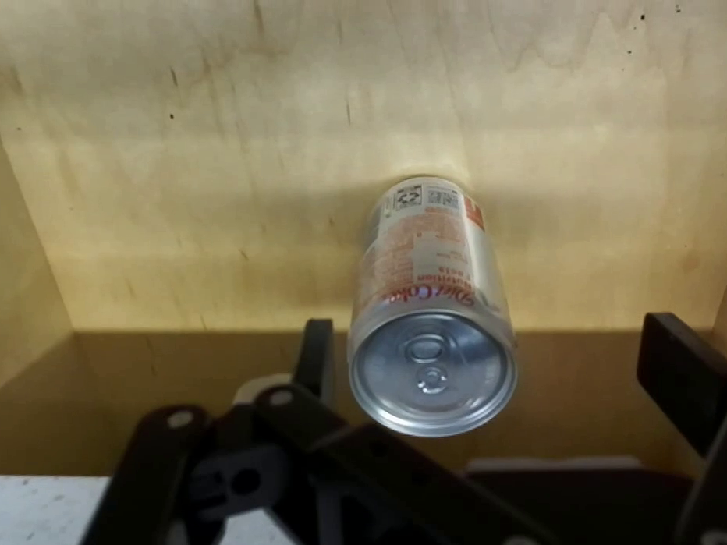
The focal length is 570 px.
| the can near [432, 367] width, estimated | 2.0 in |
